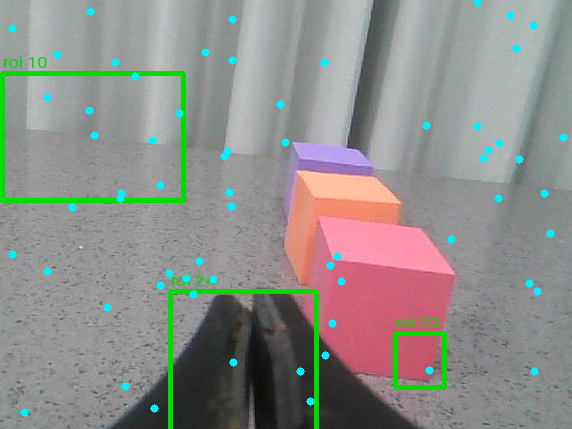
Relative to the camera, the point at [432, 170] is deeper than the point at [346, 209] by 0.393 m.
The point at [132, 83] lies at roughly 0.687 m from the camera.
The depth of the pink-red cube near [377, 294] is 0.293 m.
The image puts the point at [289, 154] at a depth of 0.741 m.
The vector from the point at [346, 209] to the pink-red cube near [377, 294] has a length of 0.097 m.
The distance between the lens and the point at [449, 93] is 0.740 m.
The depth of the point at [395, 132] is 0.726 m.
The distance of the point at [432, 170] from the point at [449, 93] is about 0.098 m.
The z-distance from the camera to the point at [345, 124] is 0.712 m.
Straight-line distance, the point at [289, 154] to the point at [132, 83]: 0.207 m.
